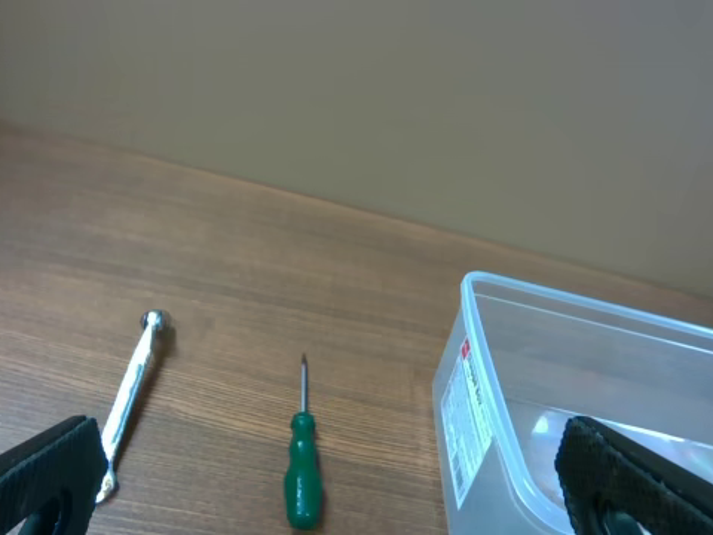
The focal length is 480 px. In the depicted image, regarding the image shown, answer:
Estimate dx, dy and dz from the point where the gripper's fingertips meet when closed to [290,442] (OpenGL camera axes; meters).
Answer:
(-0.035, -0.071, -0.194)

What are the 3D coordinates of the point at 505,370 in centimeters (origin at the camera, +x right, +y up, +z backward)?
(11.1, -7.7, -36.3)

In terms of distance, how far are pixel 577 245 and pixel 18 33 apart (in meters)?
0.716

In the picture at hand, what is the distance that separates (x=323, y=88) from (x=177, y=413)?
0.397m

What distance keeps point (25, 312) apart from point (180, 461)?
165 mm

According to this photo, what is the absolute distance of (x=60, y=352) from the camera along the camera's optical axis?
304 mm

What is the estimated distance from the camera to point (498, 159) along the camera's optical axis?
58.1 cm

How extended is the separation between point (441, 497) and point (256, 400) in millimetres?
130

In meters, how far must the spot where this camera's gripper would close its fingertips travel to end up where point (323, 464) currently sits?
0.211

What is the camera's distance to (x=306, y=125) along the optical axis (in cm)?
56.9

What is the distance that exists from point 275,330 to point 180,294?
0.083m

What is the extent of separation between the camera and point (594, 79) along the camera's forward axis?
533 millimetres

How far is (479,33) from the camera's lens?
51.4 cm

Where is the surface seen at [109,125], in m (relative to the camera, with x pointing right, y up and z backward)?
(-0.302, 0.173, -0.573)

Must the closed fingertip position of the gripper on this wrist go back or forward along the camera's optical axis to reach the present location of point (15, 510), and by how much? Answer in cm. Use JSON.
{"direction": "back", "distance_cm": 2.7}

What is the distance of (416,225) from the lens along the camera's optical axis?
0.622 m

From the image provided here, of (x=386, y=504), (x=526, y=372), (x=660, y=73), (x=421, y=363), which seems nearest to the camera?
(x=386, y=504)

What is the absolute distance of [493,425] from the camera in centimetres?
21.9

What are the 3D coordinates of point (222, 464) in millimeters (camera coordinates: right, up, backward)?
(-76, -112, -269)

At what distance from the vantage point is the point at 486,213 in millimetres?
617

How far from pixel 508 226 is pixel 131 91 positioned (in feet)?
1.605

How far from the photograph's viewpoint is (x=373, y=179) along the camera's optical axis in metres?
0.600

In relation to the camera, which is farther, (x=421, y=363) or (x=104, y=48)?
(x=104, y=48)

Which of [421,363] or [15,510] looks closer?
[15,510]

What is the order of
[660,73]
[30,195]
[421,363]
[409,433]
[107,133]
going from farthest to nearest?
[107,133]
[660,73]
[30,195]
[421,363]
[409,433]

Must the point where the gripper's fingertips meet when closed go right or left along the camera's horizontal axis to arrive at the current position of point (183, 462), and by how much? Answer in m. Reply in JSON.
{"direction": "left", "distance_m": 0.092}

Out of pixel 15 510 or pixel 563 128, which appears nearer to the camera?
pixel 15 510
